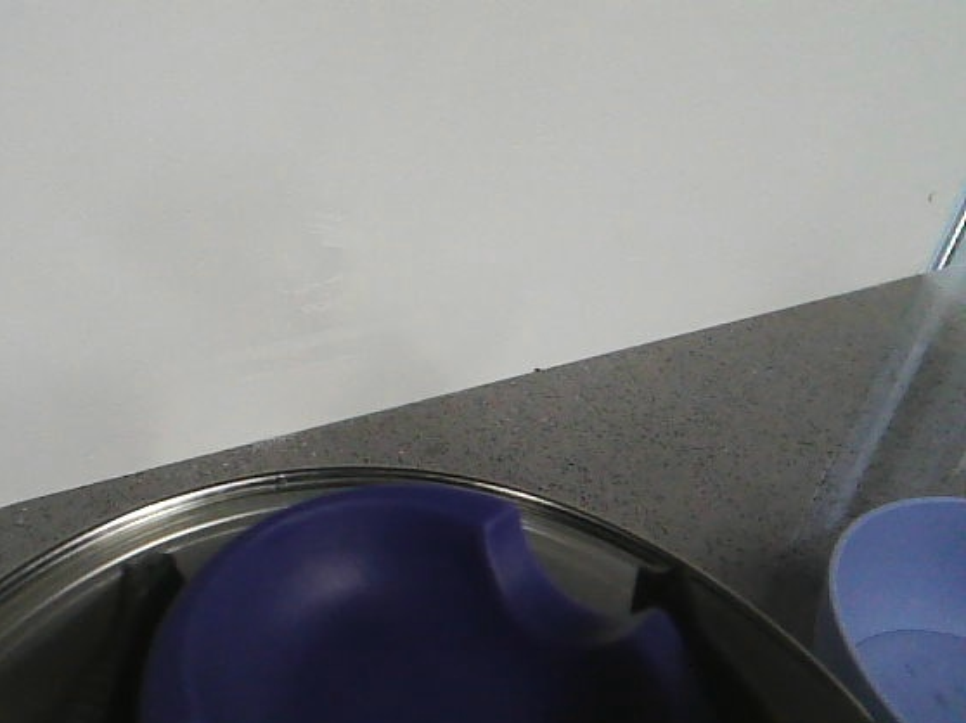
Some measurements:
[INFO] end effector lateral offset to the light blue bowl @ (890, 627): 190 millimetres to the right
[INFO] Cam-frame fingertip up/down to face the light blue bowl @ (890, 627): Down
[INFO] forward gap from the gripper tips along the tool axis to the light blue bowl @ (890, 627): 183 millimetres
